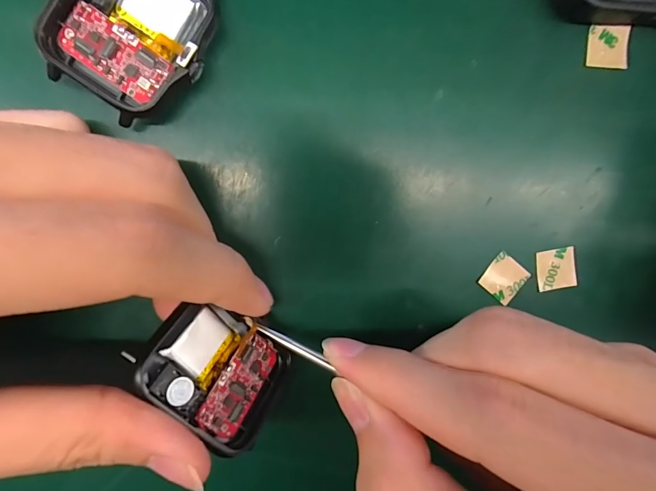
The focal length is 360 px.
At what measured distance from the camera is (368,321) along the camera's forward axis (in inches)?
5.18

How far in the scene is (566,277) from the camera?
13.7 centimetres

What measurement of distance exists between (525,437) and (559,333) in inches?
1.08

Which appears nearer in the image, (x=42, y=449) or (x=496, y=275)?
(x=42, y=449)

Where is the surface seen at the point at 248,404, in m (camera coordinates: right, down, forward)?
(-0.025, 0.049, 0.112)

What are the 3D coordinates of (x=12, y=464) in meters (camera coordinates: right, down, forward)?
(-0.066, 0.046, 0.075)

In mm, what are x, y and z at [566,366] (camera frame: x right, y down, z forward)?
(56, 29, 85)

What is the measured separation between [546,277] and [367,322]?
70 mm

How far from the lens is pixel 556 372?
0.085 metres

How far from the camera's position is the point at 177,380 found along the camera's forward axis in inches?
3.76

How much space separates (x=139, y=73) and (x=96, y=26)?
0.017 metres

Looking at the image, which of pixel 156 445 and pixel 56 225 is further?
pixel 156 445

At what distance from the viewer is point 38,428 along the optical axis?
7.7 centimetres

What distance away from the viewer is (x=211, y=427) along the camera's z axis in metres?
0.102

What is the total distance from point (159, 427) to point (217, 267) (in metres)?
0.041

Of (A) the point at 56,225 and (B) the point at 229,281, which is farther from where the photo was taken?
(B) the point at 229,281

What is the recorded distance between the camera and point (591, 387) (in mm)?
84

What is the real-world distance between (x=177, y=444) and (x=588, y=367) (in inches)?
3.93

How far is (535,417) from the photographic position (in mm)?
78

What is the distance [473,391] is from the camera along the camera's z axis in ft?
0.277

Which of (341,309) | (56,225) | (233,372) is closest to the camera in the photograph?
(56,225)

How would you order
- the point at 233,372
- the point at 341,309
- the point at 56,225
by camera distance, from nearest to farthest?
the point at 56,225, the point at 233,372, the point at 341,309

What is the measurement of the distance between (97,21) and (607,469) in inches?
6.44
